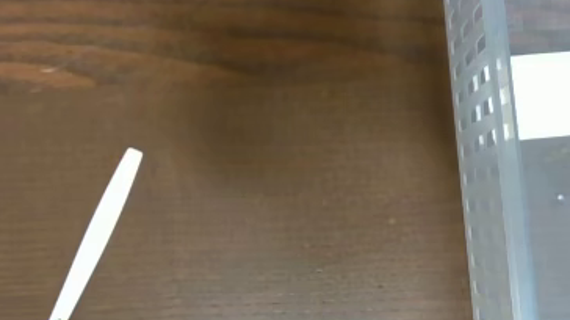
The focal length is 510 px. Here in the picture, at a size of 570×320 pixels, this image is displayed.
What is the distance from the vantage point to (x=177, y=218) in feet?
0.87

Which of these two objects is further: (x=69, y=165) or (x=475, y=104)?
(x=69, y=165)

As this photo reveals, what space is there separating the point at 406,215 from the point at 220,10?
0.15 metres

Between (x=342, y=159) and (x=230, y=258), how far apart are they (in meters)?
0.08

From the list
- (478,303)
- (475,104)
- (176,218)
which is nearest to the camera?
(475,104)

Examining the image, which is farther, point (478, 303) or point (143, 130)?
point (143, 130)

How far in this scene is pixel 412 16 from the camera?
0.27 metres

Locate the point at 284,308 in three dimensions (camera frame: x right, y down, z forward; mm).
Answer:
(0, 75, 258)

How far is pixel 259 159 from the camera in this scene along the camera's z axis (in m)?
0.27

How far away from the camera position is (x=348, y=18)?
0.899 feet

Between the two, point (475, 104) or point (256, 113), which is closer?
point (475, 104)

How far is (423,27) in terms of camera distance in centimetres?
27.2

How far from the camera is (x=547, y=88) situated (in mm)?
265

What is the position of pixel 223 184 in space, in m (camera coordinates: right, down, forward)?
(-0.031, 0.013, 0.266)

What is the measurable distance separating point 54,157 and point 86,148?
0.057ft

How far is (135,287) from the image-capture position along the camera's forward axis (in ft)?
0.86

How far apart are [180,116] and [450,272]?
162 millimetres

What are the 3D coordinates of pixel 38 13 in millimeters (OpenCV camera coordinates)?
(-129, -77, 280)

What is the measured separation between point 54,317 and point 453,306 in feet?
0.66

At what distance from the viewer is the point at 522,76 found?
0.27 metres

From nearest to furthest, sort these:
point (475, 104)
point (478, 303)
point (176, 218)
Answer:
point (475, 104), point (478, 303), point (176, 218)

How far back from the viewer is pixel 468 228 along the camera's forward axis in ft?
0.82

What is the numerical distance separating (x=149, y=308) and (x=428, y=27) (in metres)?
0.21
